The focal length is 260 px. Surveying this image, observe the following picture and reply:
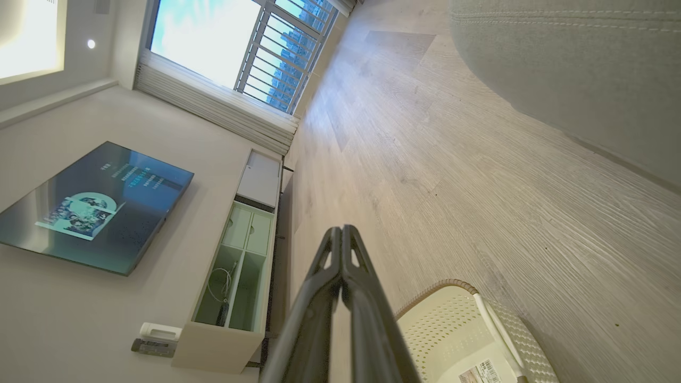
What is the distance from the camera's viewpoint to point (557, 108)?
0.291 m

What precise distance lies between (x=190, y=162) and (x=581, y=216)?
10.445ft

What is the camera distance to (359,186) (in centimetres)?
130.1

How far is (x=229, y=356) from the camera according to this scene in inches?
50.74

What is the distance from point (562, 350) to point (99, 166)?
9.156 ft

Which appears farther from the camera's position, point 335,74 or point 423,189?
point 335,74

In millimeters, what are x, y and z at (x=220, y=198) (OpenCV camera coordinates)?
(-1167, 61, 2600)

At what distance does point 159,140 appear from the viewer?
293.4 cm

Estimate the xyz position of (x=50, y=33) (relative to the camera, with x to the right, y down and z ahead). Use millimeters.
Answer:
(-2652, -1465, 2283)

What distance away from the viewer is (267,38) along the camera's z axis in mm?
3787

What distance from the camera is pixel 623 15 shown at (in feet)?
0.537

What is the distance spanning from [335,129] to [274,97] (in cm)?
249.3

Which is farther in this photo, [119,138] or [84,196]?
[119,138]

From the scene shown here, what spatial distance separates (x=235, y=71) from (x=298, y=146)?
168.3 centimetres

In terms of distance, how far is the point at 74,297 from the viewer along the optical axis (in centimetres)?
135.5

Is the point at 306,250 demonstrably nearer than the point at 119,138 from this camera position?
Yes

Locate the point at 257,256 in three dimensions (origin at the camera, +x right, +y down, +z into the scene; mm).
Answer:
(-530, 416, 1720)

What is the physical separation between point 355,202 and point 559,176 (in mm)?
854

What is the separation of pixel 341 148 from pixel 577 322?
1.504m

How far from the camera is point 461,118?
808 millimetres

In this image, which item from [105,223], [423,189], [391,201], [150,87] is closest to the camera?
[423,189]

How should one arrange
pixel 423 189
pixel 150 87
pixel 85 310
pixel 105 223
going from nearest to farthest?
pixel 423 189 → pixel 85 310 → pixel 105 223 → pixel 150 87

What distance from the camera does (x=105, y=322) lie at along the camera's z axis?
133.9 cm
